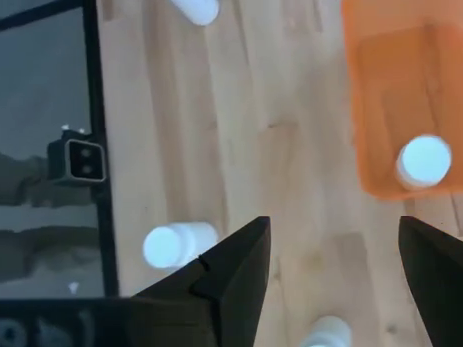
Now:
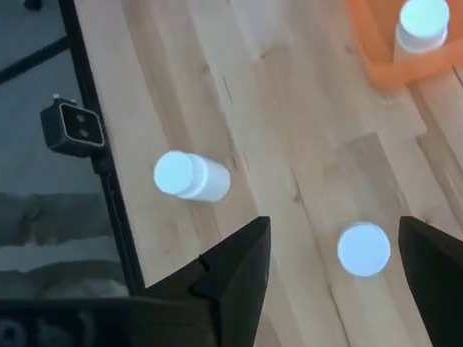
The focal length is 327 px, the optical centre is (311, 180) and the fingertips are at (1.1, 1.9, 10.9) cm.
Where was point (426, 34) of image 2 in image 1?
[424, 181]
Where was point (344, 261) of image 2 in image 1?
out of view
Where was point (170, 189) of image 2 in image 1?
[160, 264]
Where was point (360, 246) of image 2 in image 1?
out of view
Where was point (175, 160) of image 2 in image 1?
[164, 236]
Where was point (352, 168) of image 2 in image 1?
[334, 262]
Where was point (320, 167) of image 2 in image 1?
[304, 253]
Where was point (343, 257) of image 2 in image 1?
out of view
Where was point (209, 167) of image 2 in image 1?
[197, 238]
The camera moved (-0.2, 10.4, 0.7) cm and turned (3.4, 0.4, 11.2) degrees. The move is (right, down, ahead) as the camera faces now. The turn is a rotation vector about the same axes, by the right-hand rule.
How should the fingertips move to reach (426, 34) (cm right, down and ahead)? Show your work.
Match in image 1: (424, 181)
Lens distortion: small
Without the rotation = (424, 181) rotated by (-3.4, -0.4, -11.2) degrees = (421, 179)
Disparity in y = 179 - 34 = 145 px
Pixels from centre = 179 - 180 = -1 px
Depth = (focal length · move down - pixels from centre · move ahead) / disparity = (327 · 10.4 - (-1) · 0.7) / 145 = (3400.8 - (-0.7)) / 145 = 3401.5 / 145 = 23.5 cm
Right of the camera ≈ 8.3 cm
Down from the camera ≈ -10.6 cm
Offset = (right, down, depth) - fingertips = (8.3, -10.6, 23.5) - (1.1, 1.9, 10.9) = (7.2, -12.5, 12.6) cm
Would closing now pinch that exact spot? no
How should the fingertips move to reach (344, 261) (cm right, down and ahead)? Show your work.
Match in image 1: out of view, so can't triangulate
Depth ≈ 22.7 cm
Right of the camera = (x - centre x) · depth / focal length = (344 - 311) · 22.7 / 327 = 2.3 cm
Down from the camera = (y - centre y) · depth / focal length = (261 - 180) · 22.7 / 327 = 5.6 cm
Offset = (right, down, depth) - fingertips = (2.3, 5.6, 22.7) - (1.1, 1.9, 10.9) = (1.2, 3.7, 11.8) cm
Would closing now pinch that exact spot? no
